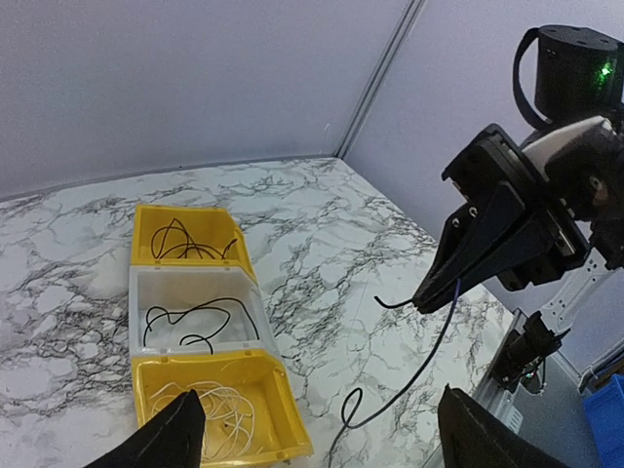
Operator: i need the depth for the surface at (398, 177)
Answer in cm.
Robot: About 95.4 cm
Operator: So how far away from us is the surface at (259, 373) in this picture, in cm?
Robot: About 36.0 cm
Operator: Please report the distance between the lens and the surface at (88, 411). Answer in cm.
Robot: About 26.7 cm
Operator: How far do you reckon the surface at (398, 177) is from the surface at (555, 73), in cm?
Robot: About 81.1 cm
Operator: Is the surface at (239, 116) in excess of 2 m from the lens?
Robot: No
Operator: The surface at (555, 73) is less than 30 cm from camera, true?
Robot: Yes
